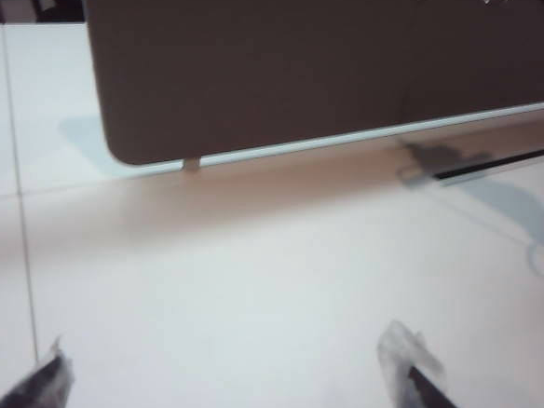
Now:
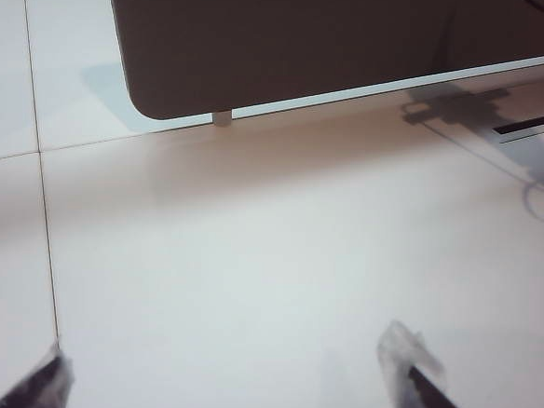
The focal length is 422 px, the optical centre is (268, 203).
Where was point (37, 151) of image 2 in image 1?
[18, 194]
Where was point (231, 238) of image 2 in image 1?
[198, 269]
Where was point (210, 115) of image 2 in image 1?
[180, 163]
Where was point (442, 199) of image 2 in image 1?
[385, 235]
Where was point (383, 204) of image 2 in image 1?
[334, 239]
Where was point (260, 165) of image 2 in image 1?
[225, 206]
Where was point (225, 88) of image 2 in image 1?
[195, 139]
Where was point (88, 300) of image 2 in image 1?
[64, 326]
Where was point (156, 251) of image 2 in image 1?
[129, 282]
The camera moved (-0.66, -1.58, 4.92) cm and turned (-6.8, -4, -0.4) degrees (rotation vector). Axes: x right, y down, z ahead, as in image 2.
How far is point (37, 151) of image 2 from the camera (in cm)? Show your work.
In image 1: (18, 194)
Lens distortion: small
Corrected for the turn = (18, 194) rotated by (6.8, 4, 0.4) degrees = (54, 143)
Shift in x = 54 - 37 = 17 px
Pixels from centre = 54 - 268 = -214 px
Depth = (focal length * move right - pixels from centre * move ahead) / shift = (422 * (-0.66) - (-214) * 4.92) / 17 = (-278.52 - (-1052.88)) / 17 = 774.36 / 17 = 45.6 cm
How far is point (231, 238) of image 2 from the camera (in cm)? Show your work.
In image 1: (198, 269)
Lens distortion: small
Corrected for the turn = (198, 269) rotated by (6.8, 4, 0.4) degrees = (228, 218)
Shift in y = 218 - 238 = -20 px
Pixels from centre = 218 - 203 = 15 px
Depth = (focal length * move down - pixels from centre * move ahead) / shift = (422 * (-1.58) - 15 * 4.92) / (-20) = (-666.76 - 73.8) / (-20) = -740.56 / (-20) = 37.0 cm
